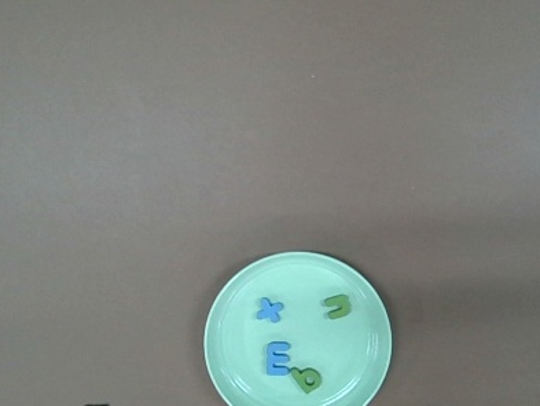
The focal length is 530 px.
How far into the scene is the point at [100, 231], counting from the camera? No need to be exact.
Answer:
59 cm
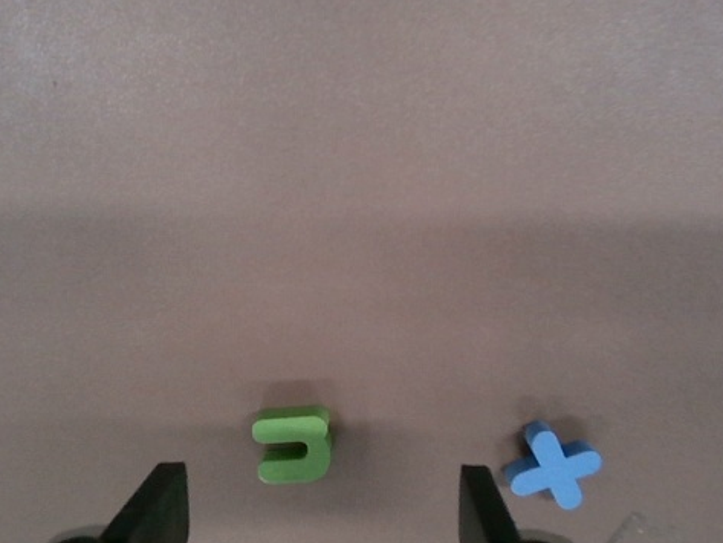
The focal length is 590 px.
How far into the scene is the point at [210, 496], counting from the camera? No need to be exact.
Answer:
20 cm
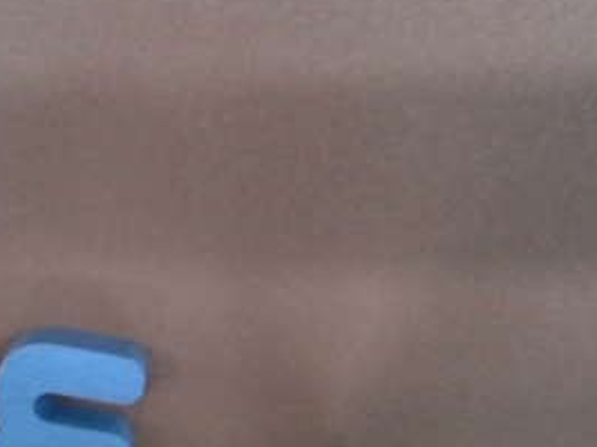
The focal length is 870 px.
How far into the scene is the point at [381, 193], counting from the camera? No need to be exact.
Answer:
14 cm
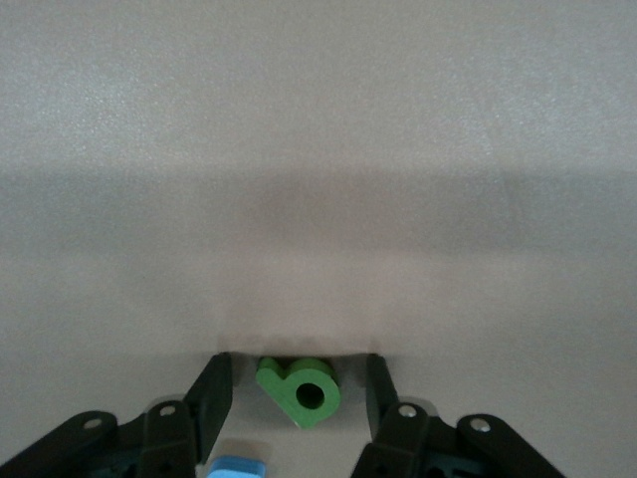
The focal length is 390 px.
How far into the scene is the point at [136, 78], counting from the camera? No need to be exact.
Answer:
13 cm
